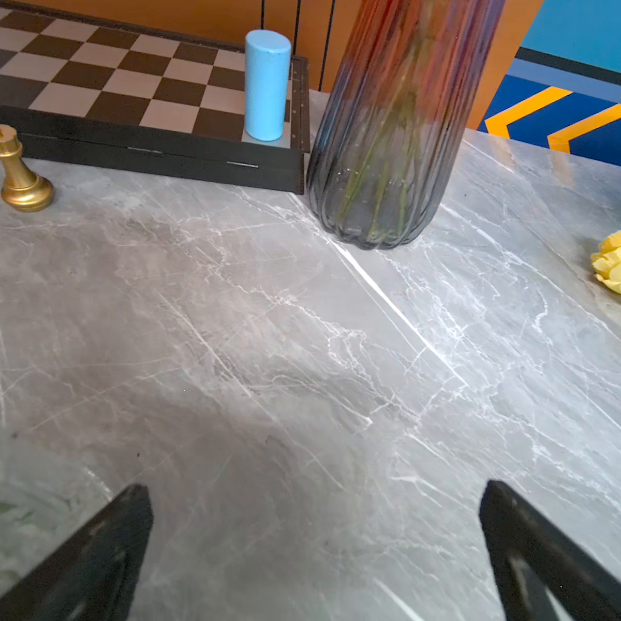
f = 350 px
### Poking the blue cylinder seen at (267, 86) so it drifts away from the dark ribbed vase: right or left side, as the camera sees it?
right

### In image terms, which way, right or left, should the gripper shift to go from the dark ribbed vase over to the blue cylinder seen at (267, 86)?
left

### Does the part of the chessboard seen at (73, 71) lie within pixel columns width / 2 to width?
no

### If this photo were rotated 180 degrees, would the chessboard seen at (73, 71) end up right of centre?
yes

